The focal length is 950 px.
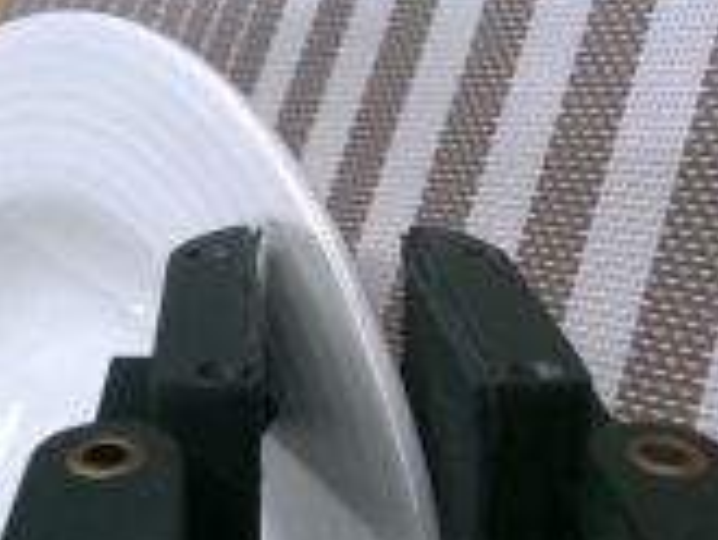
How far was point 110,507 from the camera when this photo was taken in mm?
63

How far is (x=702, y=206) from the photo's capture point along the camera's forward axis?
0.142m

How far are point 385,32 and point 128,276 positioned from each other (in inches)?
3.01

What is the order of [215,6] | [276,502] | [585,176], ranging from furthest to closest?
1. [215,6]
2. [585,176]
3. [276,502]

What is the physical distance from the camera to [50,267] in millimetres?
171

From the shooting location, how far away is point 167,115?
117mm

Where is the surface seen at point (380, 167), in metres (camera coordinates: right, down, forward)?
(0.004, -0.020, 0.183)

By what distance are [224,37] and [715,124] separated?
0.126 meters

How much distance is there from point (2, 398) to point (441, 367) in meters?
0.136

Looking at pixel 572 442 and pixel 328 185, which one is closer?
pixel 572 442

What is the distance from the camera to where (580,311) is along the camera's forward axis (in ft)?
0.483

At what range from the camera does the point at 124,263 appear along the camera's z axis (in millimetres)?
152

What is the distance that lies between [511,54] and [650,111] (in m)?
0.031

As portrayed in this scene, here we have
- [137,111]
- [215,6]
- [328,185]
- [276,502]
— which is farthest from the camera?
[215,6]

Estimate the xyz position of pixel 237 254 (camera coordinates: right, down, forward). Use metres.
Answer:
(-0.012, -0.002, 0.091)

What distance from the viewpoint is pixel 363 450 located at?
8.5 cm

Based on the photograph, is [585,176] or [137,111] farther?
[585,176]

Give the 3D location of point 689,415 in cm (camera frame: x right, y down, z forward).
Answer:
(4.4, 1.9, 13.3)

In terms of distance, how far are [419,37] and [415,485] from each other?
0.411 feet

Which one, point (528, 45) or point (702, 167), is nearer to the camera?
point (702, 167)

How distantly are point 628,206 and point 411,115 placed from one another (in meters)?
0.050

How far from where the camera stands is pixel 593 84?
16.0cm

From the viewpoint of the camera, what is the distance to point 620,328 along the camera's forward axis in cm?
14.3
